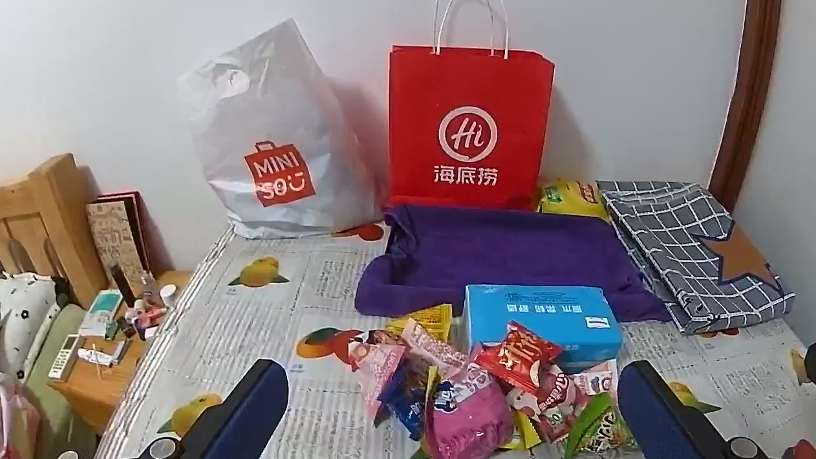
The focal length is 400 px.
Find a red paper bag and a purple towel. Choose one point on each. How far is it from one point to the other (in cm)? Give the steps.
Red paper bag: at (465, 111), depth ≈ 53.6 cm
Purple towel: at (440, 251), depth ≈ 56.6 cm
Offset across the image ≈ 20.1 cm
Depth offset = 56.6 − 53.6 = 3.0 cm
Straight-line distance = √(offset across the image² + depth offset²) = √(20.1² + 3.0²) = 20.3 cm
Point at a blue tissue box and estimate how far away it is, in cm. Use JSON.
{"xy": [569, 315], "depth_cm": 38.1}
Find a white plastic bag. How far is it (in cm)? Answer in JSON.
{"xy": [279, 152], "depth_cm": 49.7}
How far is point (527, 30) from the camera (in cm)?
57.2
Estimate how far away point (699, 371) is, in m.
0.388
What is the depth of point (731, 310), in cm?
43.8
